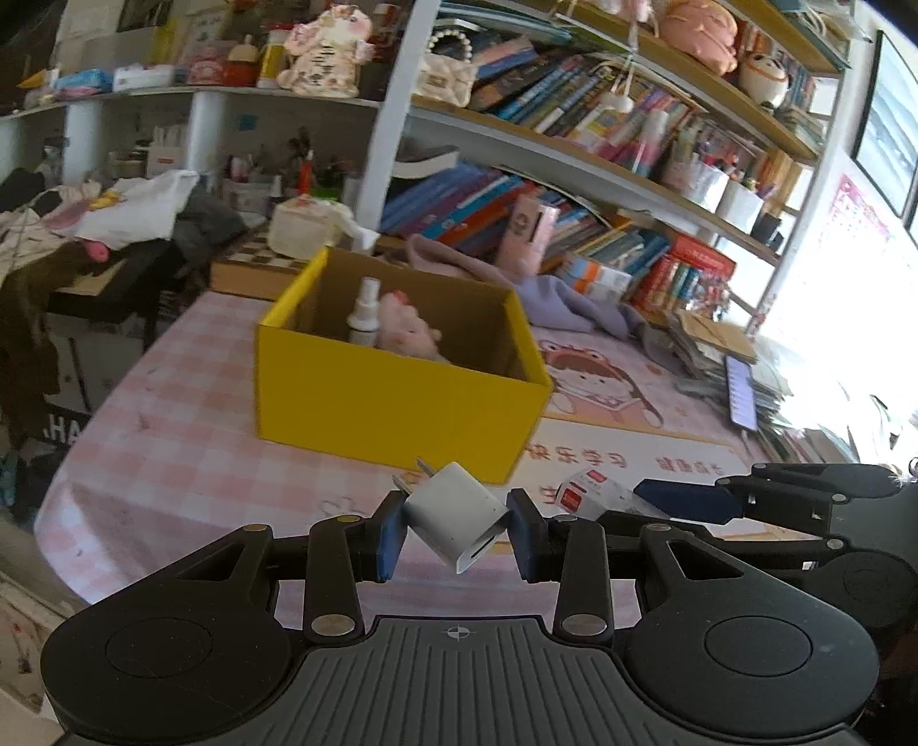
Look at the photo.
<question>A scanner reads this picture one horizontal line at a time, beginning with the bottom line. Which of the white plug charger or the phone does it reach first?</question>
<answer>the white plug charger</answer>
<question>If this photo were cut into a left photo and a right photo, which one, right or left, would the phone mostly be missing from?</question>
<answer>left</answer>
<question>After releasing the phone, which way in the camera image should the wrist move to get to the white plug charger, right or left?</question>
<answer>left</answer>
